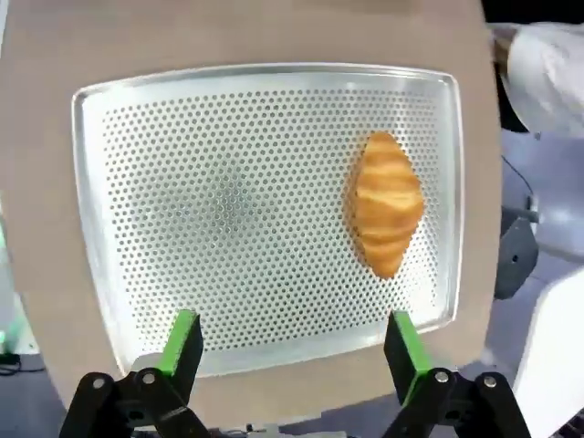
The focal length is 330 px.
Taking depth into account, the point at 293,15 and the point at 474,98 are 236 mm apart.
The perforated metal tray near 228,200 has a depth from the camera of 308 mm.
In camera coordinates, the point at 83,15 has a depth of 241 mm.
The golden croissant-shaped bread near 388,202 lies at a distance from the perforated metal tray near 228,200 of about 148 mm.
